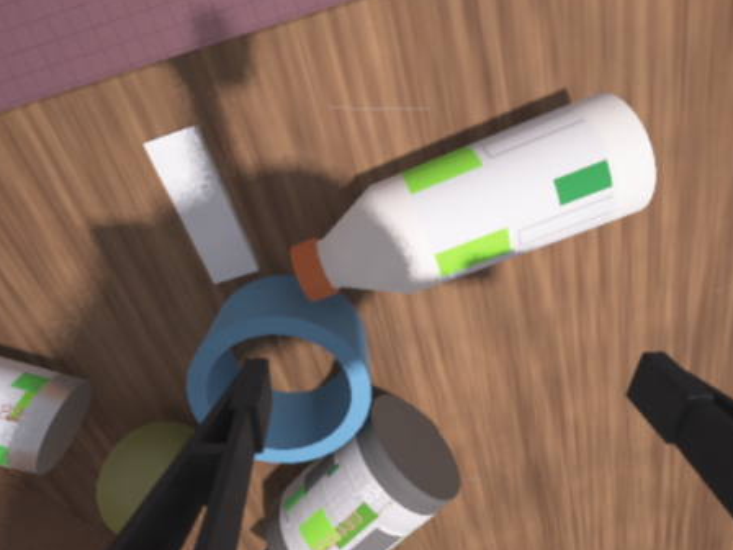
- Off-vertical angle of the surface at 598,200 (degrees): 76 deg
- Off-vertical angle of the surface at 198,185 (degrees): 90 deg
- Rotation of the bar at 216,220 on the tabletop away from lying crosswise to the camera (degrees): 73 deg
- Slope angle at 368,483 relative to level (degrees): 41 deg
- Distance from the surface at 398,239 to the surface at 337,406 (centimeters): 12cm
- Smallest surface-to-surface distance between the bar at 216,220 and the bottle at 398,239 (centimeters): 3cm
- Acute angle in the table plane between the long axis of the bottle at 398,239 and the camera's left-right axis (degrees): 22 deg
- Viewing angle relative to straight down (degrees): 25 deg
